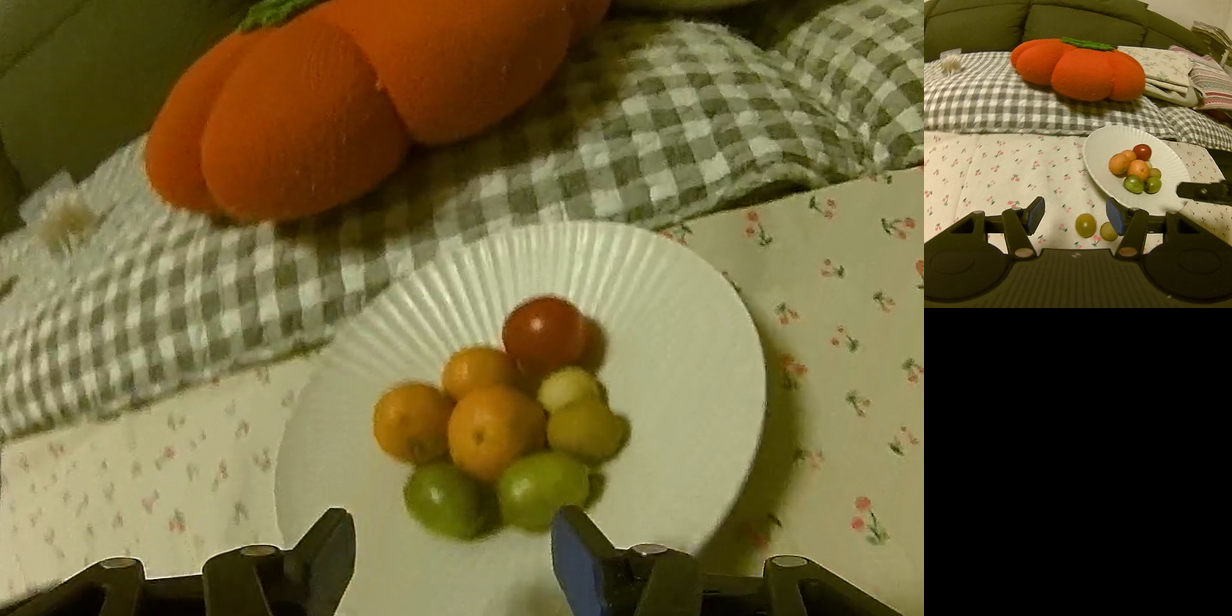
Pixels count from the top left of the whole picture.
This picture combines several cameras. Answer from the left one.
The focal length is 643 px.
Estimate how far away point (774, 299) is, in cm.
27.5
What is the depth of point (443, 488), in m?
0.245
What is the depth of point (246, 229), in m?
0.416
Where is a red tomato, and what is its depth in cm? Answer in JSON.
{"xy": [547, 328], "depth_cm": 27.0}
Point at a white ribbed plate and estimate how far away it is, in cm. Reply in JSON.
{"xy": [669, 308], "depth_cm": 26.2}
